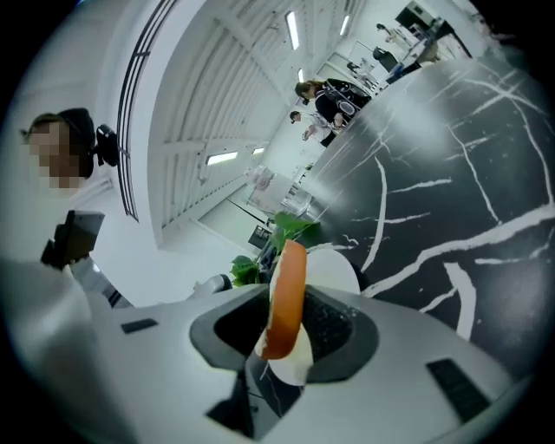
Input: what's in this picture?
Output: A tilted fisheye view of a gripper at an orange and white object beside a black marbled counter, with people in a white workspace behind.
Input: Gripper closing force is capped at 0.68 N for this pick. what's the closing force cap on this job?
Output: The closing force is capped at 0.68 N.
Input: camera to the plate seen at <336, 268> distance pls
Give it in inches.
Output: 5.2 inches.
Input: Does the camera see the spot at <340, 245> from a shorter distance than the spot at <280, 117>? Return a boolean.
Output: True
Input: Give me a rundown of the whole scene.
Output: A fisheye wrist view shows an orange and white object at the gripper, with a round white item and green leaves just behind it. A dark, white-veined countertop fills the right side. People are in the background of a bright white room with ceiling lights, and another person with a blurred face is at the left.
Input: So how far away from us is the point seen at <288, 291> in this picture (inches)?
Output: 3.5 inches.
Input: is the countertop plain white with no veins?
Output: No, it's black with white veins.
